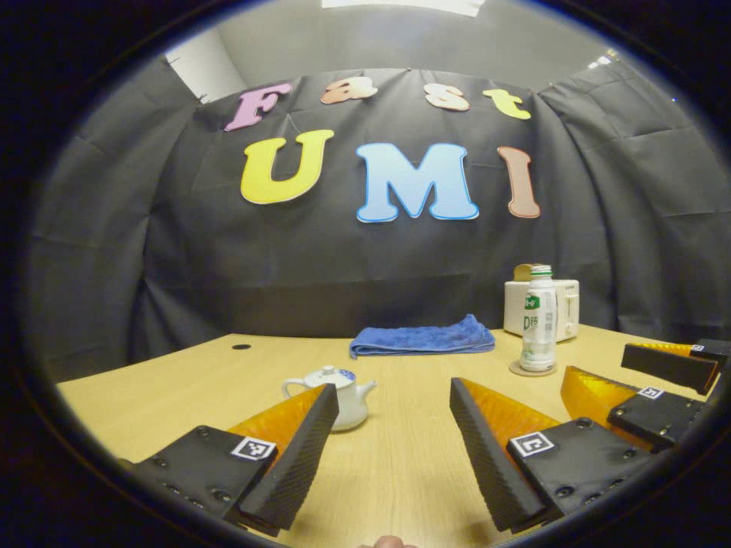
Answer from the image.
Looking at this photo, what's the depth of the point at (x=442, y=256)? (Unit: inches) 27.5
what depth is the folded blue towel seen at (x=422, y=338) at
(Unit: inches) 22.6
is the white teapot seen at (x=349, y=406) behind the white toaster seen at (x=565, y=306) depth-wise no
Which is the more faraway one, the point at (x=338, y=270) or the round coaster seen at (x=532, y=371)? point at (x=338, y=270)
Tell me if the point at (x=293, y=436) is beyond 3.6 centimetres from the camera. yes
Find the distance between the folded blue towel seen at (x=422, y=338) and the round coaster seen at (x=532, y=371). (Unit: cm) 29.1
